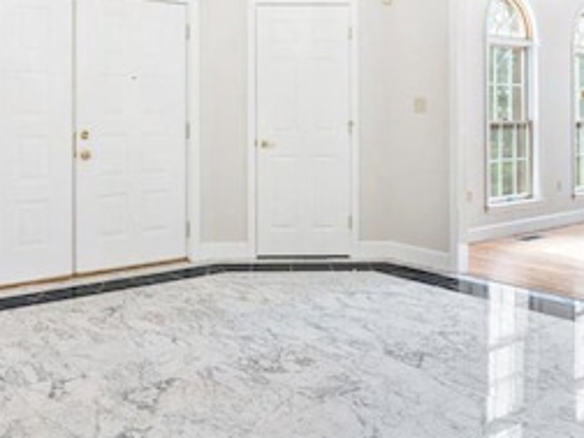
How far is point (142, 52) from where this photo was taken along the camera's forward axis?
15.9 ft

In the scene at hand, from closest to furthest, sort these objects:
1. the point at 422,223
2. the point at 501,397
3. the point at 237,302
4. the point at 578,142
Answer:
the point at 501,397, the point at 237,302, the point at 422,223, the point at 578,142

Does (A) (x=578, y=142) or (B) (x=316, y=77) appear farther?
(A) (x=578, y=142)

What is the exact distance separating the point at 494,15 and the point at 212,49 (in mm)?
3072

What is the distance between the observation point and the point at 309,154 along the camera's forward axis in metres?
5.31

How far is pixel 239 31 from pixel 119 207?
160 centimetres

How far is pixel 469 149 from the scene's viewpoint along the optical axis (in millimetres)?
4921

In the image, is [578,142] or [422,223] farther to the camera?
[578,142]

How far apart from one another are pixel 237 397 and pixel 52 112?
254 cm

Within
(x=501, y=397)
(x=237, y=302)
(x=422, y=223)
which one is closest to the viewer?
(x=501, y=397)

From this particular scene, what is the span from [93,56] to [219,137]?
113 centimetres

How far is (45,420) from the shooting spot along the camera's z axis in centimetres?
272

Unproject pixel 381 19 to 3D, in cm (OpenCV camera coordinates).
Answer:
(70, -155, 516)

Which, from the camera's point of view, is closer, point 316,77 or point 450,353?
point 450,353

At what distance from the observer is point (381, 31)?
5.18m

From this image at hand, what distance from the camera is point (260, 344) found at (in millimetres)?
3555

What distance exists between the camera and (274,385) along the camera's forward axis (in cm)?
304

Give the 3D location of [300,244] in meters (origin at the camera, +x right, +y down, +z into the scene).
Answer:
(0.06, 0.17, 5.40)

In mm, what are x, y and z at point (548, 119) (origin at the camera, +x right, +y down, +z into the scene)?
(2650, -1052, 7031)

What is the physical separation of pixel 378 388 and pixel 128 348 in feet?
4.14

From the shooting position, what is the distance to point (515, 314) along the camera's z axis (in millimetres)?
4055

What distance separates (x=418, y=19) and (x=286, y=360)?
9.32 feet

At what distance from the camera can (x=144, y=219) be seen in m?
5.07
